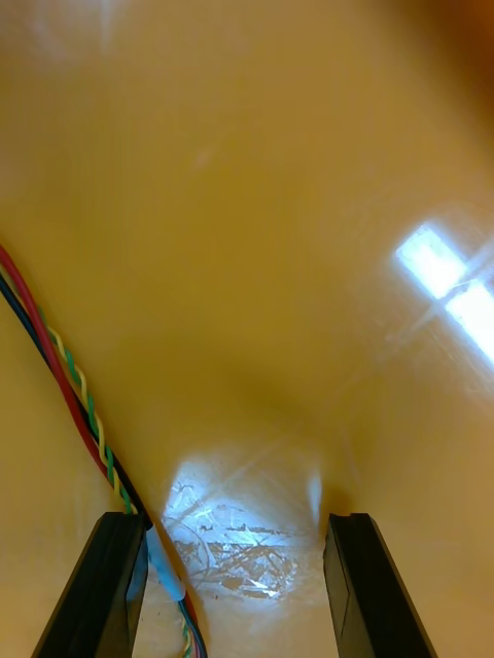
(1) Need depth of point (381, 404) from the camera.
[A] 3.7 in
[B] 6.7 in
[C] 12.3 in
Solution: [A]
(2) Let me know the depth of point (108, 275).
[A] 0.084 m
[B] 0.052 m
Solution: [A]
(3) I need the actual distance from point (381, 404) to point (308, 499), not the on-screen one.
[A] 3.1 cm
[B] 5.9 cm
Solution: [A]
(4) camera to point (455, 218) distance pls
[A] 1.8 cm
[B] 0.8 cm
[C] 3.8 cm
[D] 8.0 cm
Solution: [D]
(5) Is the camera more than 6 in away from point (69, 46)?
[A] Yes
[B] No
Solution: [B]
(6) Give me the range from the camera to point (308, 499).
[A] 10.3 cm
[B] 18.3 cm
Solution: [A]
